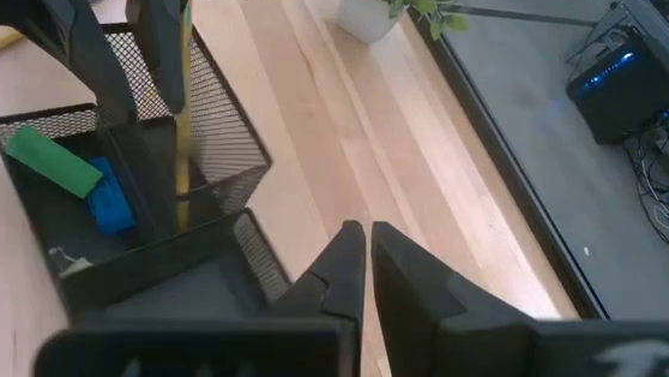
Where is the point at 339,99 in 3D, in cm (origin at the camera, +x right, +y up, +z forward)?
(0.5, 8.9, 38.6)

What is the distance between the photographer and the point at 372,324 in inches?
11.46

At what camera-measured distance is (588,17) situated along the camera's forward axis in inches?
134.58

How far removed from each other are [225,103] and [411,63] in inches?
12.14

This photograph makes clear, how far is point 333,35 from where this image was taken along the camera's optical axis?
1.405 feet

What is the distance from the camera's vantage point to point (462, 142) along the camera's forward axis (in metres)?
0.441

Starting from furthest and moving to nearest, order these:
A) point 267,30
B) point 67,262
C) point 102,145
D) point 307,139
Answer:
1. point 267,30
2. point 307,139
3. point 102,145
4. point 67,262

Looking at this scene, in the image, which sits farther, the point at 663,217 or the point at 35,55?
the point at 663,217

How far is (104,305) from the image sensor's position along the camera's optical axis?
222 millimetres

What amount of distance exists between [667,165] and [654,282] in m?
1.073

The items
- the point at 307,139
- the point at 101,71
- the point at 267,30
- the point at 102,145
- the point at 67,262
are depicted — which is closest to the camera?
the point at 101,71

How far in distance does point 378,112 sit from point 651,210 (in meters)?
2.905

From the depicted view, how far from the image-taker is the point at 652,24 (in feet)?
8.133

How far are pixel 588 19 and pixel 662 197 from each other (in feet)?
5.715

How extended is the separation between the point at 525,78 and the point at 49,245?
2.859 meters

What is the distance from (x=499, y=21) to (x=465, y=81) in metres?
2.785

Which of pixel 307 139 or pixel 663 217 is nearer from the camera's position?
pixel 307 139

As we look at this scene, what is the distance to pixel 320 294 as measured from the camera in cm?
6.5

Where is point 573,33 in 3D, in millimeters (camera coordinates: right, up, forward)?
(2067, 1342, 3307)

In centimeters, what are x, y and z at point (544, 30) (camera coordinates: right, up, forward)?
(170.1, 127.5, 309.5)

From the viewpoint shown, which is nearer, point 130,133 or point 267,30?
point 130,133

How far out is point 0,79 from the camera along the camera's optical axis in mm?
254

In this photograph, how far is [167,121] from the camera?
0.278 meters
